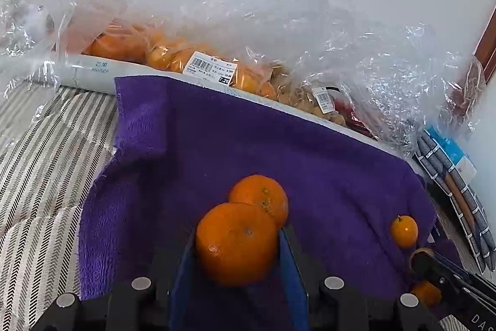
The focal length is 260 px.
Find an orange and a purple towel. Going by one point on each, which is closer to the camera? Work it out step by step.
Orange: at (237, 236), depth ≈ 10.7 cm
Purple towel: at (186, 143), depth ≈ 20.6 cm
Comparison: 10.7 < 20.6
Closer: orange
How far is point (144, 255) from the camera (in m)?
0.121
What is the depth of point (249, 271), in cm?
10.4
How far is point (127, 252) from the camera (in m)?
0.105
